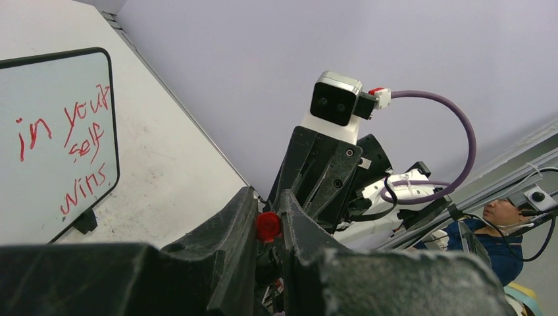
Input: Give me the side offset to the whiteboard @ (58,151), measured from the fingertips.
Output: left by 242 mm
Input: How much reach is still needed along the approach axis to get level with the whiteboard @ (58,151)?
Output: 125 mm
